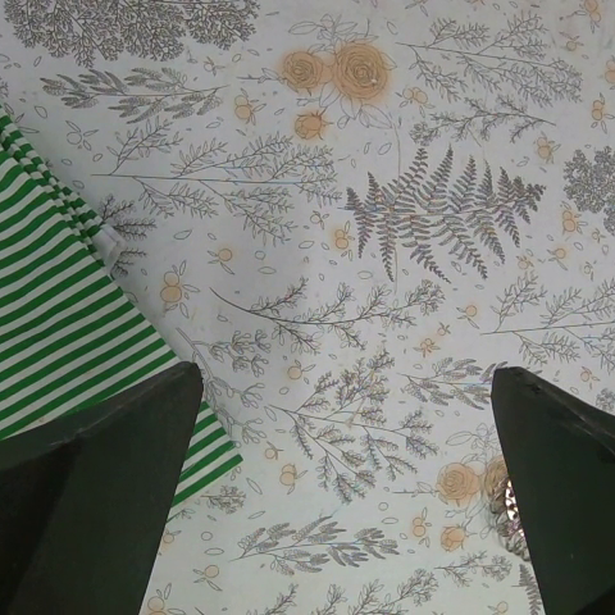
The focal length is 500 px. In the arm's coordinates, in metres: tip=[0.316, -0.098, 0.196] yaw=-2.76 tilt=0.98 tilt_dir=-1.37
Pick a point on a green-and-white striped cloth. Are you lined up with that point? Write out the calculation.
Green-and-white striped cloth: at (44, 338)
Spot straight below the gripper: (279, 364)
Error right in the picture ≈ -0.137 m
Error up in the picture ≈ 0.015 m
Picture right, in the arm's axes = (cos(yaw), sin(yaw)) = (cos(-2.76), sin(-2.76)) = (-0.928, -0.372)
Picture up, in the arm's axes = (-sin(yaw), cos(yaw)) = (0.372, -0.928)
Move = error right × picture right + error up × picture up = -0.137 × (-0.928, -0.372) + 0.015 × (0.372, -0.928) = (0.133, 0.037) m
New position = tip + move = (0.316, -0.098) + (0.133, 0.037) = (0.449, -0.061) m
Distance to move = √(0.133² + 0.037²) = 0.138 m
Lined up (within 0.02 m)? 0.138 ≥ 0.02, so no
